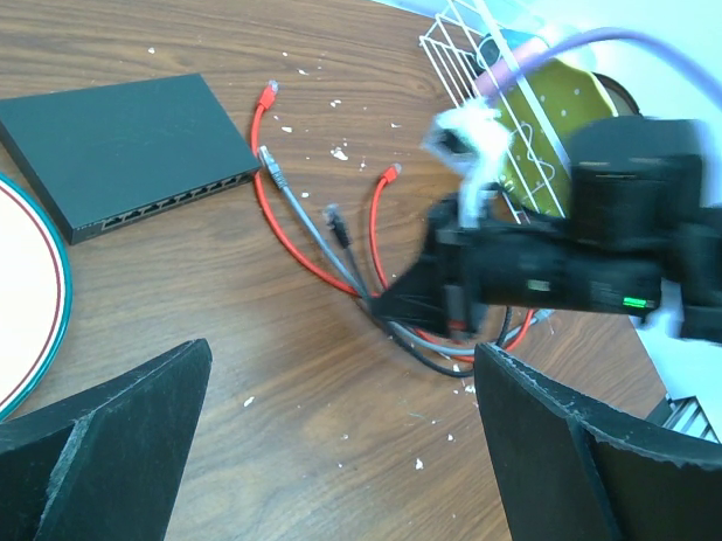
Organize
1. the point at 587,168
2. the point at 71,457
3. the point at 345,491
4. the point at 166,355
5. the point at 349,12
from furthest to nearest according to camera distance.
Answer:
1. the point at 349,12
2. the point at 345,491
3. the point at 587,168
4. the point at 166,355
5. the point at 71,457

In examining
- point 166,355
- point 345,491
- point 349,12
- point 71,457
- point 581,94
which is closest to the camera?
point 71,457

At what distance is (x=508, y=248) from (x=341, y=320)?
170 millimetres

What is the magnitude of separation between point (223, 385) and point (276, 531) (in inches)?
4.18

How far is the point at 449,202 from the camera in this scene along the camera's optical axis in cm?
31.8

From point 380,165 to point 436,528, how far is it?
37.3 cm

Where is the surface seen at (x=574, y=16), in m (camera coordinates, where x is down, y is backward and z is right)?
(-0.436, -0.776, 0.367)

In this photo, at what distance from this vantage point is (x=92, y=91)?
335 millimetres

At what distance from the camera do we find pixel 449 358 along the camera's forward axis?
46.4 cm

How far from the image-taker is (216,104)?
394 mm

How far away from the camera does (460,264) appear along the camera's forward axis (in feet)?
0.984

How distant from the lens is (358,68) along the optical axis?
57.8cm

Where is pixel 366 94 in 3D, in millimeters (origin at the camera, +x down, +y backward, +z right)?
(-219, -566, 7)

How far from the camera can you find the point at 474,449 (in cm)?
43.6

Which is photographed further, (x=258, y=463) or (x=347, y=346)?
(x=347, y=346)

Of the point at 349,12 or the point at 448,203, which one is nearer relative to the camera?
the point at 448,203

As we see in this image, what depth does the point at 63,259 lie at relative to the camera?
0.920 ft

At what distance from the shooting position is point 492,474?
0.435 metres

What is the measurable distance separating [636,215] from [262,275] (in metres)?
0.272

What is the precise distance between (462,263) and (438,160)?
0.331 m

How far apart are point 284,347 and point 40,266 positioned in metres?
0.174

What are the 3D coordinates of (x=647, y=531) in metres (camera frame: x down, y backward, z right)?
(0.035, -0.060, 0.039)

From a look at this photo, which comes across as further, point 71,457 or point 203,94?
point 203,94
